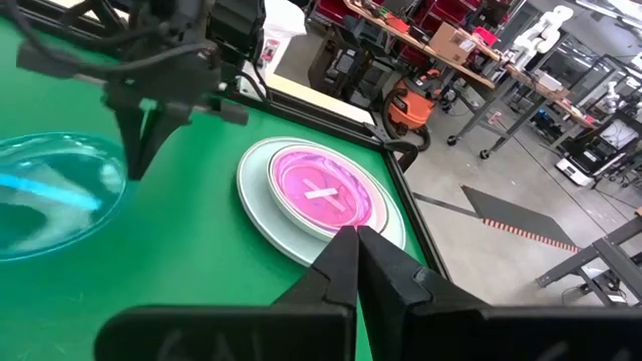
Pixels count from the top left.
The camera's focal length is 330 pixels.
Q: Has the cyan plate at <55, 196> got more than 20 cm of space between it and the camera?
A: Yes
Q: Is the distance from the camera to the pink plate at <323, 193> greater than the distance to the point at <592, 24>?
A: No
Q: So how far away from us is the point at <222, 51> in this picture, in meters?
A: 0.544 m
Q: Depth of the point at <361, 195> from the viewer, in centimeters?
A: 49.2 cm
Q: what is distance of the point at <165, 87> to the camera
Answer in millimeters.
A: 266 mm
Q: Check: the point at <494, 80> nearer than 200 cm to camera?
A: No
